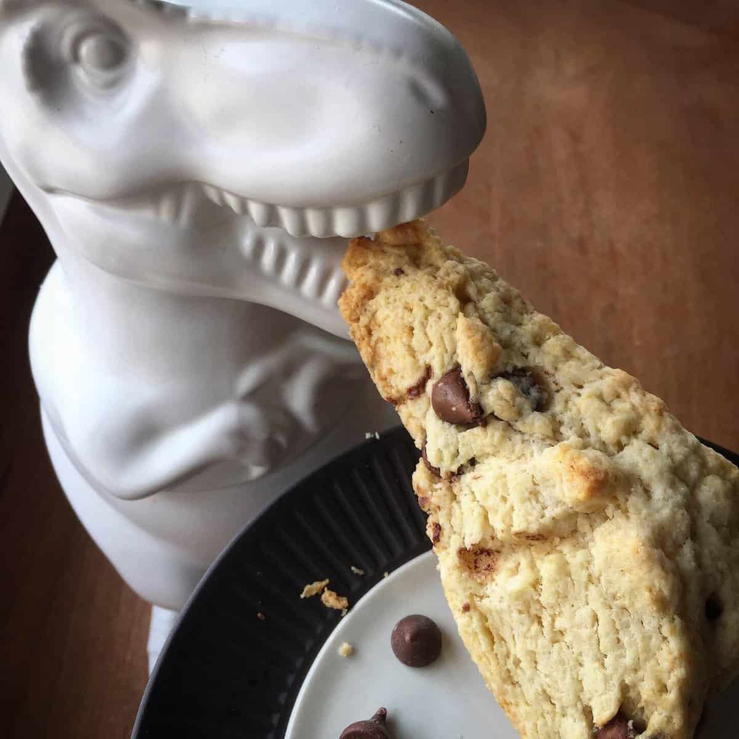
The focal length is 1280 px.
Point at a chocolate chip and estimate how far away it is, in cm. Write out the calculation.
Pixel: (454, 399)
Edge pixels: (441, 376), (468, 424)
Span in pixels = √((468 - 441)² + (424 - 376)²) = 55 px
Actual span ≈ 1.0 cm
Depth = focal length · actual span / span in pixels = 1280 · 1.0 / 55 = 23.3 cm
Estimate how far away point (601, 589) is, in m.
0.227
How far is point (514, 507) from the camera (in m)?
0.229
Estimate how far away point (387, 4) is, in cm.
21.9
